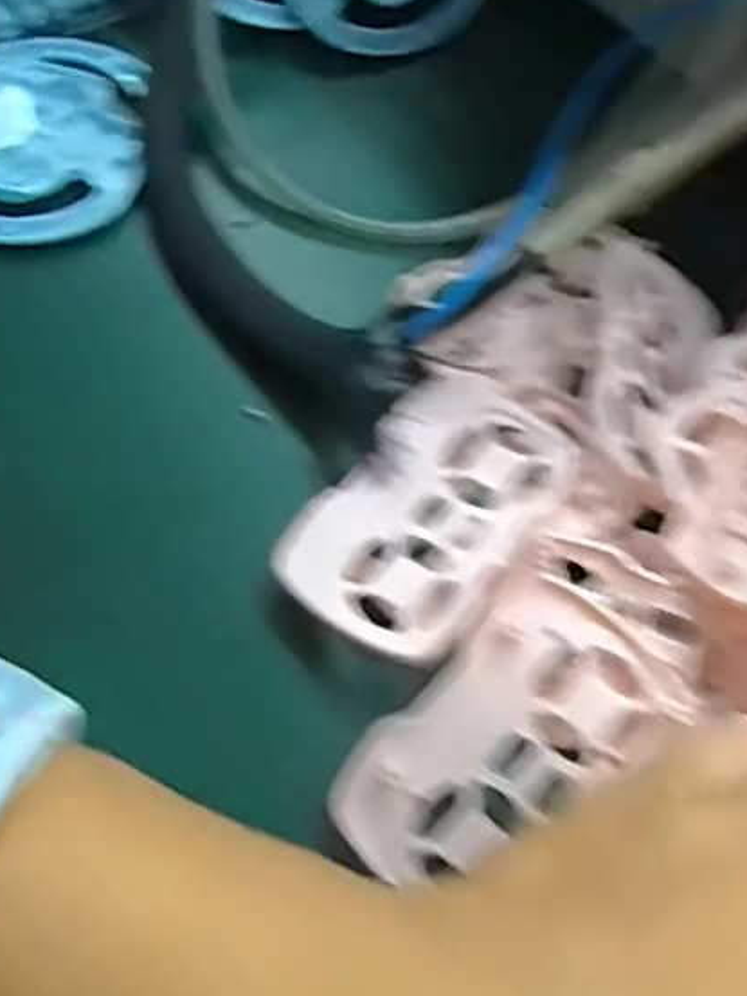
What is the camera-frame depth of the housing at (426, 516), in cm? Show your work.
Edge pixels: (515, 400), (336, 630)
Actual size across the line of sight: about 8.6 cm
Apparent size = sqrt((515 - 336)^2 + (630 - 400)^2) = 291 px
Focal length: about 1030 px
Distance = focal length * actual size / apparent size = 1030 * 8.6 / 291 = 30.4 cm
